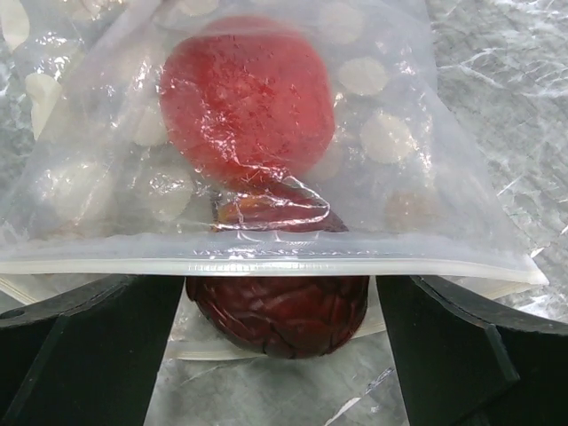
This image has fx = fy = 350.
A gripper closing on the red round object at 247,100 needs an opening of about 0.074 m.
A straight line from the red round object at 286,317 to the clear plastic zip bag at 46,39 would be 0.214 m long.
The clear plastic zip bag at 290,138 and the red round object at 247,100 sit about 0.024 m from each other.
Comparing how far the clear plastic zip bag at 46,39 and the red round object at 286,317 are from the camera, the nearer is the red round object.
